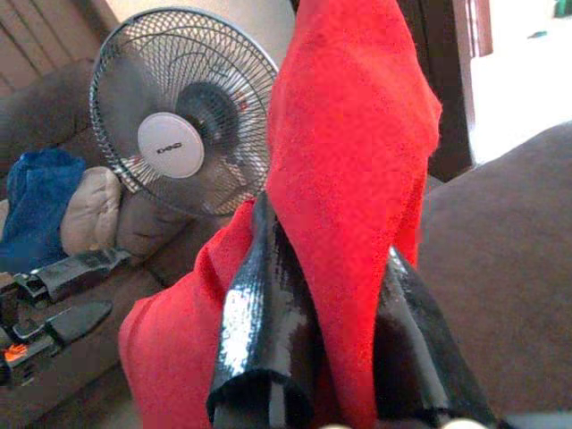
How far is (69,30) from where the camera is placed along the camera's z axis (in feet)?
3.739

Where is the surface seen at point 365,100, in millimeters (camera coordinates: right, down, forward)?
(15, -20, 67)

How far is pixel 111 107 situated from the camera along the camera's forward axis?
53.8 centimetres

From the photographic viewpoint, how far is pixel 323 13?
2.97 inches

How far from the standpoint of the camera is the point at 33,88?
3.103ft

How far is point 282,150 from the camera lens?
0.071 m

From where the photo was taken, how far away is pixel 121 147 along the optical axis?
57.6cm

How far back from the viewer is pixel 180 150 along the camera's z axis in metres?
0.502

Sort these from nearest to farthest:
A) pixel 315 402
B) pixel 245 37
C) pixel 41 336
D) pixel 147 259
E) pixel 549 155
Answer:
1. pixel 315 402
2. pixel 41 336
3. pixel 549 155
4. pixel 245 37
5. pixel 147 259

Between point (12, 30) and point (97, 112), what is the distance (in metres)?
0.871

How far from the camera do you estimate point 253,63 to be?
0.485 meters

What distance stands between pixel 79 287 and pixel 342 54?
10.87 inches

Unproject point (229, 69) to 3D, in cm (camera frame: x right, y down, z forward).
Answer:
(-7.9, -19.4, 50.2)

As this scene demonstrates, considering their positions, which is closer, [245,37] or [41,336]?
[41,336]

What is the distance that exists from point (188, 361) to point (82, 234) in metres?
0.905

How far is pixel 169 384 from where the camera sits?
11.0cm

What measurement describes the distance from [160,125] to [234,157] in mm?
115

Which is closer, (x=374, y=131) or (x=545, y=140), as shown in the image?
(x=374, y=131)

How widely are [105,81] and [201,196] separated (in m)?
0.214

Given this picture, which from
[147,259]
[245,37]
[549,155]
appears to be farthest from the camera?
[147,259]

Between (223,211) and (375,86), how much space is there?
537mm

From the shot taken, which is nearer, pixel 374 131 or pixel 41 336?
pixel 374 131

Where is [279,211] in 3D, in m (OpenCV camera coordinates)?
(-0.001, 0.001, 0.066)
